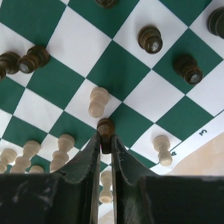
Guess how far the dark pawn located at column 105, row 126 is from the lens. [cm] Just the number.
15.6
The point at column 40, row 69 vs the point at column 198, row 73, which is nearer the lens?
point at column 198, row 73
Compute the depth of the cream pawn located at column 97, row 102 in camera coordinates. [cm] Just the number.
13.8
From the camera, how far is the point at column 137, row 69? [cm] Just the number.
14.2
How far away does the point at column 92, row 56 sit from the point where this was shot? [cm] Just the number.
13.9
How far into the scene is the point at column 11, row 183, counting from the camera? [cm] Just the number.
3.2
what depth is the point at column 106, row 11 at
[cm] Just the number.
12.2
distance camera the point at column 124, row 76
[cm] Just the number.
14.6
